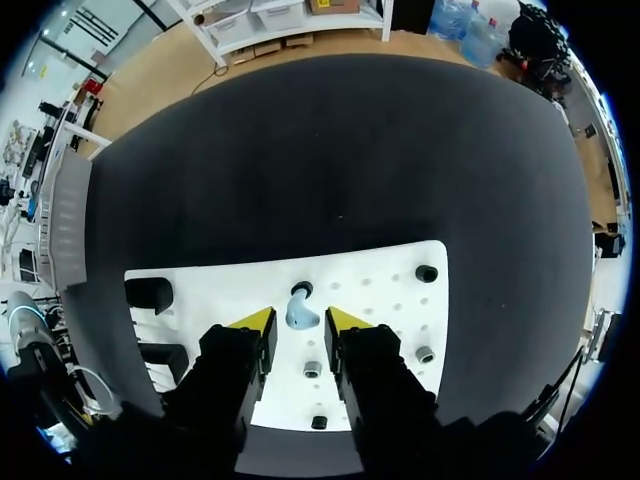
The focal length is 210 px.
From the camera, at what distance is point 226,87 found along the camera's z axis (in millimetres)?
167

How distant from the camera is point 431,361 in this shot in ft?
0.347

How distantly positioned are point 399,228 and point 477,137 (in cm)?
11.7

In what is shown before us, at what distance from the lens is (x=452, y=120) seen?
129mm

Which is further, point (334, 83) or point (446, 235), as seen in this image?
point (334, 83)

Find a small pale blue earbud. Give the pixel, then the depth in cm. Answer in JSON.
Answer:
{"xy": [298, 311], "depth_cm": 10.1}

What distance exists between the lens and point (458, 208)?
0.126 metres

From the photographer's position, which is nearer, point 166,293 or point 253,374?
point 253,374

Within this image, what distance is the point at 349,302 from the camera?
12.9 cm

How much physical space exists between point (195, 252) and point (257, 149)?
9.8 centimetres

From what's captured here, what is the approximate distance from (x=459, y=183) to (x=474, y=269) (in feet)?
0.217

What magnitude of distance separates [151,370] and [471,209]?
353 millimetres

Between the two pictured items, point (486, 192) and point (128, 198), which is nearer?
point (486, 192)

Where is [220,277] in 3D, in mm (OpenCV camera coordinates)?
(-64, 33, 144)

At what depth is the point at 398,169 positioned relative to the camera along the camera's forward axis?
0.446ft

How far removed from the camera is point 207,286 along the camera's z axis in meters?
0.145

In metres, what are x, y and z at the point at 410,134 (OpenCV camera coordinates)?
(0.079, -0.076, 0.136)

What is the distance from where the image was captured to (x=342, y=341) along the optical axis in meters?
0.080
